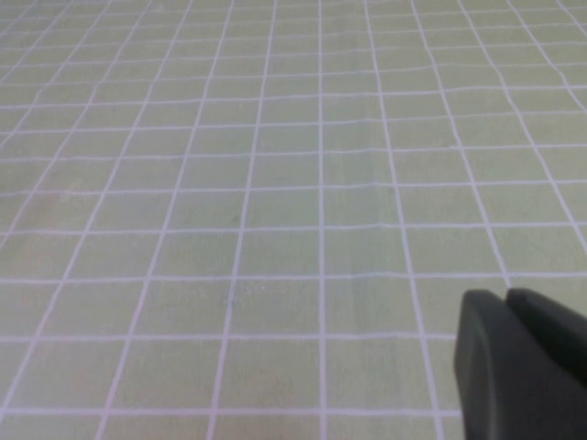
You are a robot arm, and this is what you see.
Seen from the camera, the surface at <548, 409> lies at a depth of 1.9 inches.
Measured point to point, the surface at <163, 60> and the surface at <569, 359> are 21.1 inches apart.
Of the surface at <163, 60> and the surface at <271, 290>, the one with the larger depth is the surface at <163, 60>.
The depth of the surface at <86, 117> is 18.7 inches.
The surface at <281, 386> has a depth from the camera of 10.6 inches.
The surface at <122, 44> appears at a camera distance of 22.8 inches.
A string stretched from the surface at <122, 44> to the surface at <281, 386> would measure 17.5 inches.
